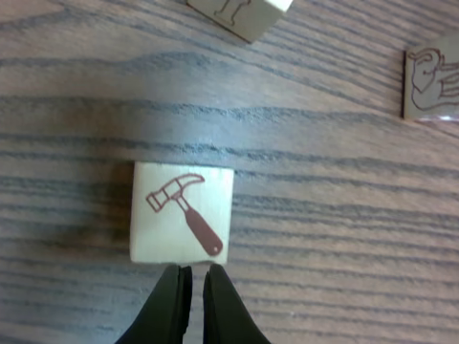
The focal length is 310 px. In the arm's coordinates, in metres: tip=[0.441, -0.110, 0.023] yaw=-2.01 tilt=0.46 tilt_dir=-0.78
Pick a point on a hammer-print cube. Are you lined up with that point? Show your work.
Hammer-print cube: at (181, 212)
Where the gripper would land: (172, 254)
Offset right in the picture: about -0.001 m
Offset up in the picture: about 0.022 m
Picture right, in the arm's axes = (cos(yaw), sin(yaw)) = (cos(-2.01), sin(-2.01)) = (-0.425, -0.905)
Picture up, in the arm's axes = (-sin(yaw), cos(yaw)) = (0.905, -0.425)
Move = offset right * picture right + offset up * picture up = -0.001 * (-0.425, -0.905) + 0.022 * (0.905, -0.425) = (0.020, -0.008) m
Target = tip + move = (0.441, -0.110) + (0.020, -0.008) = (0.461, -0.118) m
Distance to move = sqrt(0.020^2 + (-0.008)^2) = 0.022 m
Lined up (within 0.02 m)? 0.022 >= 0.02, so no
